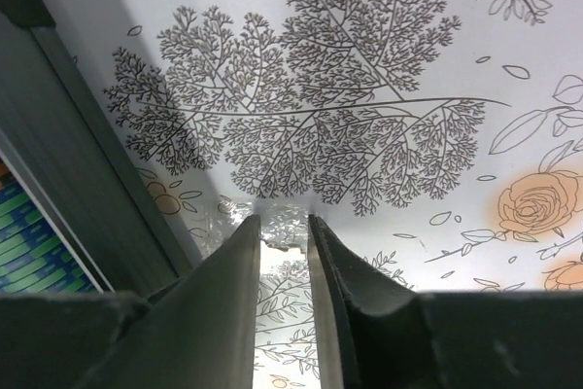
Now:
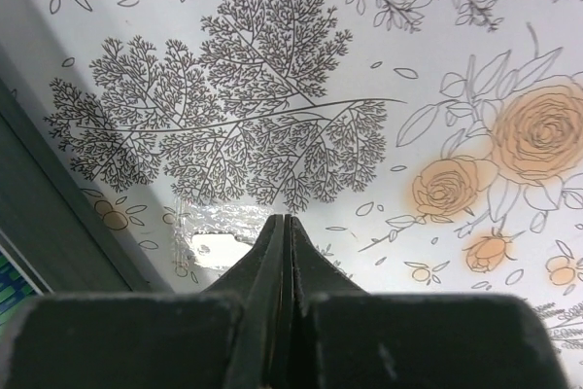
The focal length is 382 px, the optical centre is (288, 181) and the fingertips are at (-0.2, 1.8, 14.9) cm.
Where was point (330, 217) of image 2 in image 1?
[399, 223]
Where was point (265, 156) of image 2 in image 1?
[339, 151]
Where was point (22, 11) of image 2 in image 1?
out of view
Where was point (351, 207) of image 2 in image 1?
[425, 215]
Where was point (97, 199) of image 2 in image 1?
[151, 181]
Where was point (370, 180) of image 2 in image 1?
[452, 188]
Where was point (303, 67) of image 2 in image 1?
[397, 56]
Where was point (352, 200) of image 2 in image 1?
[427, 208]
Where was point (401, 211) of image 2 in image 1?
[481, 224]
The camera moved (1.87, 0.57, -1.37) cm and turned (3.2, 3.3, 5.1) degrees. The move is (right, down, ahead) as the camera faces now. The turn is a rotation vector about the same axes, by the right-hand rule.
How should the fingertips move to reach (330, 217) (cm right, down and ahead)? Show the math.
Match in image 1: (399, 223)
Lens distortion: small
With the camera's turn undone = (399, 223) rotated by (-3.2, -3.3, -5.1) degrees = (380, 235)
Disparity in x = 380 − 330 = 50 px
Pixels from centre = 380 − 288 = 92 px
Depth = (focal length × move right − pixels from centre × move ahead) ÷ disparity = (382 × 1.87 − 92 × (-1.37)) ÷ 50 = (714.34 − (-126.04)) ÷ 50 = 840.38 ÷ 50 = 16.8 cm
Right of the camera = (x − centre x) × depth ÷ focal length = (330 − 288) × 16.8 ÷ 382 = 1.8 cm
Down from the camera = (y − centre y) × depth ÷ focal length = (217 − 181) × 16.8 ÷ 382 = 1.6 cm
Offset = (right, down, depth) − fingertips = (1.8, 1.6, 16.8) − (-0.2, 1.8, 14.9) = (2.0, -0.2, 1.9) cm
Would the fingertips close on that exact spot? maybe
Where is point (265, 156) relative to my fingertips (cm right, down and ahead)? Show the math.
Match in image 1: (339, 151)
Lens distortion: small
With the camera's turn undone = (339, 151) rotated by (-3.2, -3.3, -5.1) degrees = (315, 169)
Disparity in x = 315 − 265 = 50 px
Pixels from centre = 315 − 288 = 27 px
Depth = (focal length × move right − pixels from centre × move ahead) ÷ disparity = (382 × 1.87 − 27 × (-1.37)) ÷ 50 = (714.34 − (-36.99)) ÷ 50 = 751.33 ÷ 50 = 15.0 cm
Right of the camera = (x − centre x) × depth ÷ focal length = (265 − 288) × 15.0 ÷ 382 = -0.9 cm
Down from the camera = (y − centre y) × depth ÷ focal length = (156 − 181) × 15.0 ÷ 382 = -1.0 cm
Offset = (right, down, depth) − fingertips = (-0.9, -1.0, 15.0) − (-0.2, 1.8, 14.9) = (-0.7, -2.8, 0.1) cm
Would the fingertips close on that exact spot? no
